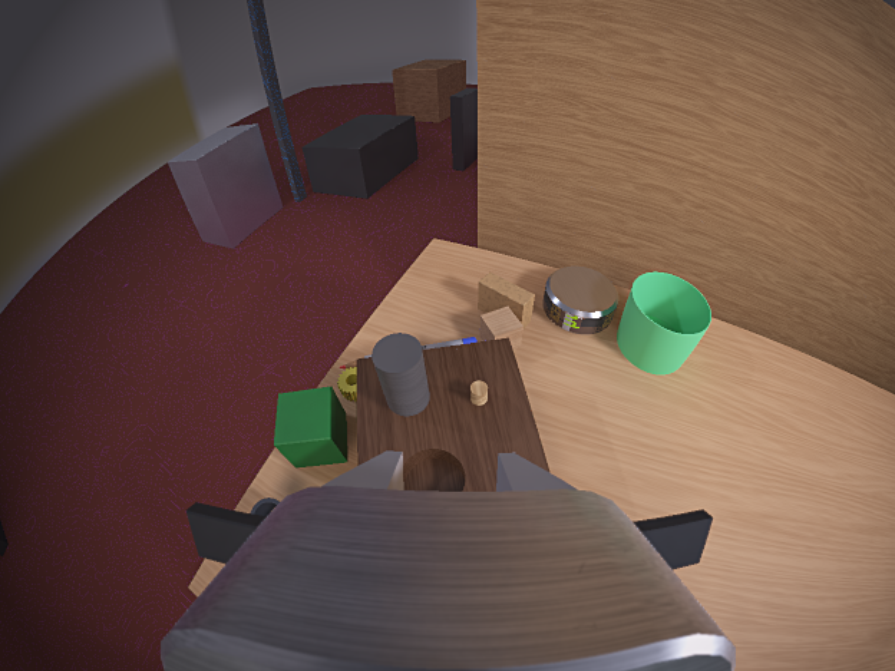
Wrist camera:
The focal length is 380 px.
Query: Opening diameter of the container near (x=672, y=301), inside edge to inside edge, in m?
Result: 0.09 m.
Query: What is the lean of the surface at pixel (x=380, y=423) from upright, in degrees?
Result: 90 deg.
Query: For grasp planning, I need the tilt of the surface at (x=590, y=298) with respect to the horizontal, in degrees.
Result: 0 deg.
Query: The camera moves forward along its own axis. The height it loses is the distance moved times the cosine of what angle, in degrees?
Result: 41 deg.
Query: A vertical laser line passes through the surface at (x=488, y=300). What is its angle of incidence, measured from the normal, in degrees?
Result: 90 deg.
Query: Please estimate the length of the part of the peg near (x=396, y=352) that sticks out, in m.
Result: 0.05 m.
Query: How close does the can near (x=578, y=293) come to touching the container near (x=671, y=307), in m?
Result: 0.01 m.
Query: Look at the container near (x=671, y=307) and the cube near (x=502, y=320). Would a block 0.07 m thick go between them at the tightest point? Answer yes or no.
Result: Yes.
